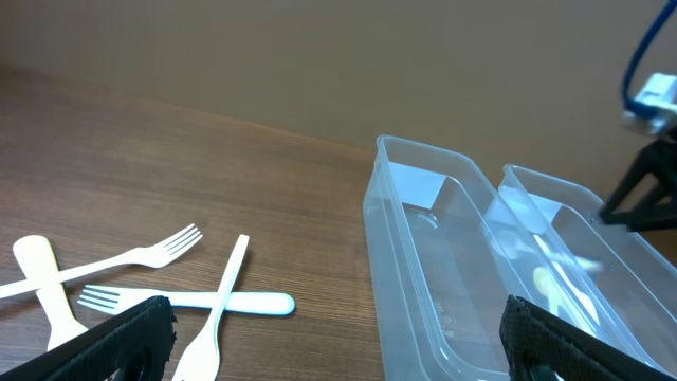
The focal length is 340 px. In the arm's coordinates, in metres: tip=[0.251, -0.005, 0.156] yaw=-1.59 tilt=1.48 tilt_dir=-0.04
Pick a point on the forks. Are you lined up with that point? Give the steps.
Forks: pixel (190, 298)
Where the gripper would land if lowered straight down: below the image
Gap right in the image ≈ -0.078 m
Gap up in the image ≈ 0.125 m
Image right, in the arm's axes = (cos(yaw), sin(yaw)) = (cos(-1.59), sin(-1.59)) = (-0.019, -1.000)
Image up, in the arm's axes = (-sin(yaw), cos(yaw)) = (1.000, -0.019)
Move = gap right × image right + gap up × image up = -0.078 × (-0.019, -1.000) + 0.125 × (1.000, -0.019) = (0.126, 0.076) m
New position = tip + move = (0.251, -0.005) + (0.126, 0.076) = (0.377, 0.071) m
Length of the move = √(0.126² + 0.076²) = 0.147 m
Lined up (within 0.02 m)? 0.147 ≥ 0.02, so no
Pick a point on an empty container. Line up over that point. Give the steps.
Empty container: pixel (372, 212)
Where the gripper would land if lowered straight down: below the image
Gap right in the image ≈ 0.078 m
Gap up in the image ≈ 0.272 m
Image right, in the arm's axes = (cos(yaw), sin(yaw)) = (cos(-1.59), sin(-1.59)) = (-0.019, -1.000)
Image up, in the arm's axes = (-sin(yaw), cos(yaw)) = (1.000, -0.019)
Move = gap right × image right + gap up × image up = 0.078 × (-0.019, -1.000) + 0.272 × (1.000, -0.019) = (0.271, -0.083) m
New position = tip + move = (0.251, -0.005) + (0.271, -0.083) = (0.522, -0.088) m
Length of the move = √(0.271² + (-0.083)²) = 0.283 m
Lined up to begin with (within 0.02 m)? 0.283 ≥ 0.02, so no
